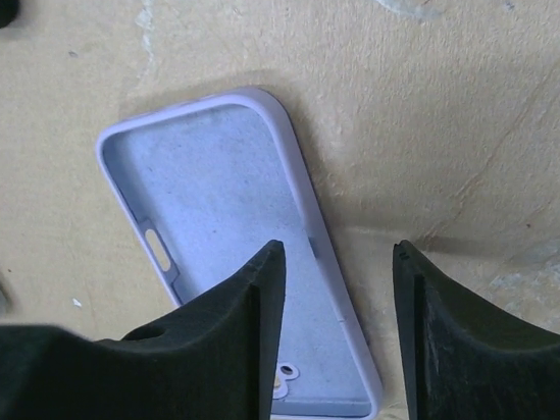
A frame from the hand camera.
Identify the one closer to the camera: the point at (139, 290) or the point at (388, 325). point at (388, 325)
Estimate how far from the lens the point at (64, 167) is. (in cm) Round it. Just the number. 20
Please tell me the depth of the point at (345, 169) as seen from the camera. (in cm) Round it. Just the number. 15
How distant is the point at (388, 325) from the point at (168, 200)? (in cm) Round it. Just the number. 10
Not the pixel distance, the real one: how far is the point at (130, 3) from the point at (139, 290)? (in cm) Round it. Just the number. 13
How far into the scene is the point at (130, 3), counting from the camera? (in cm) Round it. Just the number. 15
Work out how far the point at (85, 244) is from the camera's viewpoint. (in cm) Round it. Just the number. 22
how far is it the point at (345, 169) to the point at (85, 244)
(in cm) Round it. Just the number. 14
